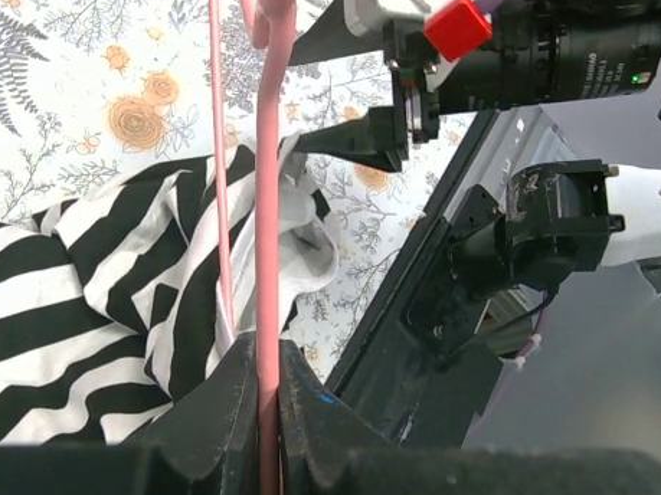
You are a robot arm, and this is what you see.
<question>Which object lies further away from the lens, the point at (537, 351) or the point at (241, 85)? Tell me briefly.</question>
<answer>the point at (537, 351)</answer>
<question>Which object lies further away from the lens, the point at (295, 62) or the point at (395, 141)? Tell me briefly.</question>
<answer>the point at (295, 62)</answer>
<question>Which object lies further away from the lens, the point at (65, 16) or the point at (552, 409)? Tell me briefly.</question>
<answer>the point at (552, 409)</answer>
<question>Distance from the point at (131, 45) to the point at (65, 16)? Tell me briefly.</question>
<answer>The distance is about 5.1 cm.</answer>
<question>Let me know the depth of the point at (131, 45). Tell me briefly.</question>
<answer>43.7 cm from the camera.</answer>
